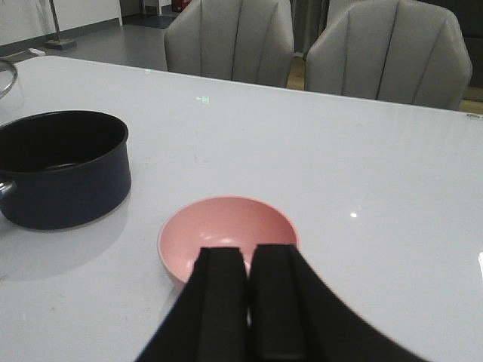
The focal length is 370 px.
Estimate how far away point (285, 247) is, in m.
0.109
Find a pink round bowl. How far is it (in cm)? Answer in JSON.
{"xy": [237, 222], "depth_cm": 41.5}
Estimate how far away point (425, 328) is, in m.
0.346
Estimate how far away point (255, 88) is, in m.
0.899
